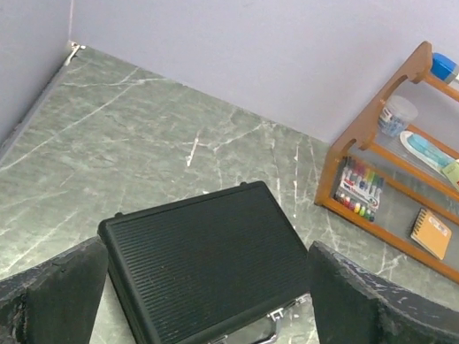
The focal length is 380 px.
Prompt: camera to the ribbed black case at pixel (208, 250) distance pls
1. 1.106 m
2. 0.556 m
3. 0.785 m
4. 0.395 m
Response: 2. 0.556 m

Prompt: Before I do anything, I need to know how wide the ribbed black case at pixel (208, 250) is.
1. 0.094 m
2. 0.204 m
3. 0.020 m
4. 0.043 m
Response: 2. 0.204 m

